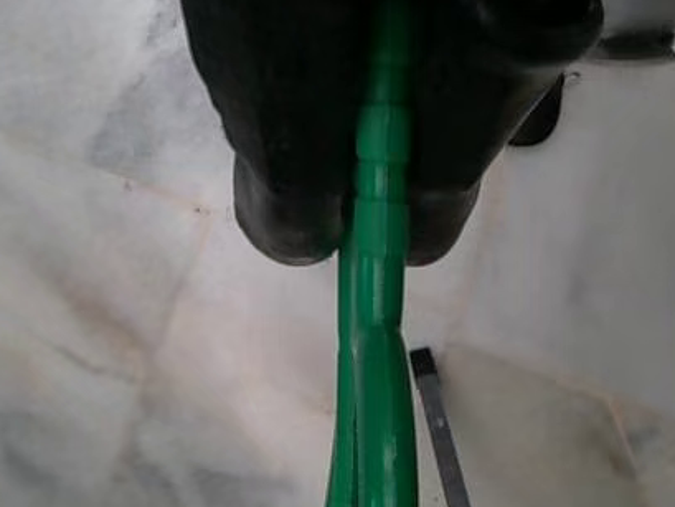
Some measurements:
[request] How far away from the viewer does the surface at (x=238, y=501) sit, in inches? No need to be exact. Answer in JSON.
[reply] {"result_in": 27}
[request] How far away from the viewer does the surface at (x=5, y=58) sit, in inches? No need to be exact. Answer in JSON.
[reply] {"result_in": 26}
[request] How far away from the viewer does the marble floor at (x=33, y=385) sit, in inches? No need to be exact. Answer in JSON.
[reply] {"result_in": 28}
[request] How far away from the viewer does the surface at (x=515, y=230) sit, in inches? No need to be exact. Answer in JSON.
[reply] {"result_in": 25}
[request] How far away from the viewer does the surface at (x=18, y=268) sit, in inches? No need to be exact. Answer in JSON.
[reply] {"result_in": 27}
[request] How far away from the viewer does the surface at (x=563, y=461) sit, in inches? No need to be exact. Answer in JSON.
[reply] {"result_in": 25}
